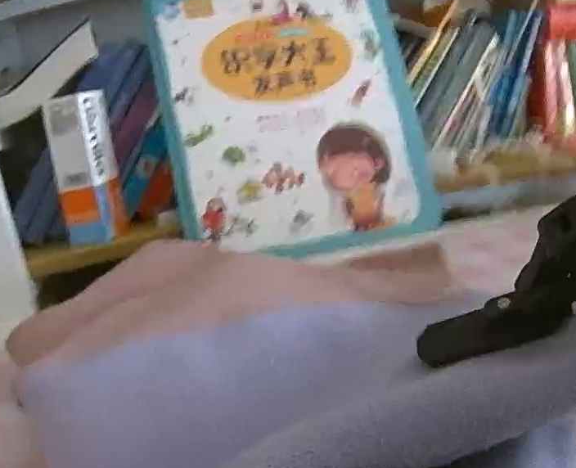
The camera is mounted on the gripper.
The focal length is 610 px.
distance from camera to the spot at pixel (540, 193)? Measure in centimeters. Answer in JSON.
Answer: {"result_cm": 65.2}
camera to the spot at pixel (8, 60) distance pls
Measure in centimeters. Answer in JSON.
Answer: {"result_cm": 72.0}
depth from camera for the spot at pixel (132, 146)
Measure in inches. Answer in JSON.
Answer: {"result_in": 23.6}
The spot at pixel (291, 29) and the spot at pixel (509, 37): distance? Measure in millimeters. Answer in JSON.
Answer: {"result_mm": 290}
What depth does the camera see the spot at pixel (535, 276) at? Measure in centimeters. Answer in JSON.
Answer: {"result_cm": 18.1}
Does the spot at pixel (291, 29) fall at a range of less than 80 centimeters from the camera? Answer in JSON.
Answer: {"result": true}
